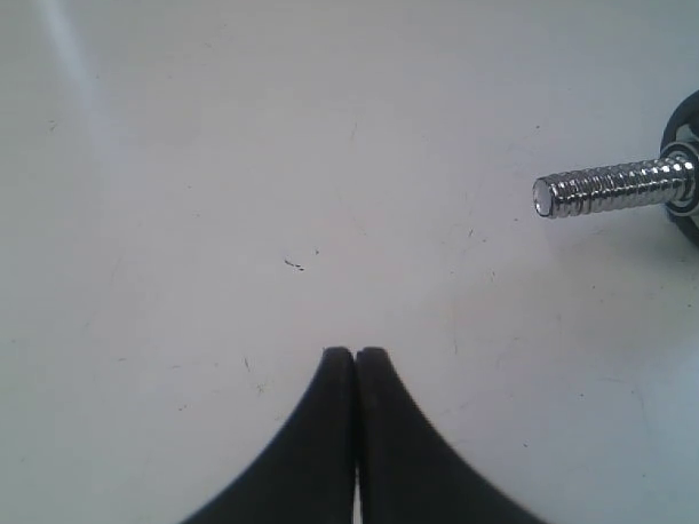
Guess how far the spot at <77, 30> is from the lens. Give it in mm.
574 millimeters.
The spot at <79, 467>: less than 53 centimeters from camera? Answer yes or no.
Yes.
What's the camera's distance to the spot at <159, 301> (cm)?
30.5 centimeters.
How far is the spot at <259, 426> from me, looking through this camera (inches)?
9.9 inches.
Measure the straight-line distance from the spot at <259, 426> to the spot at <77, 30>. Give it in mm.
508 millimeters.
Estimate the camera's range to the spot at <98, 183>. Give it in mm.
383 millimeters.
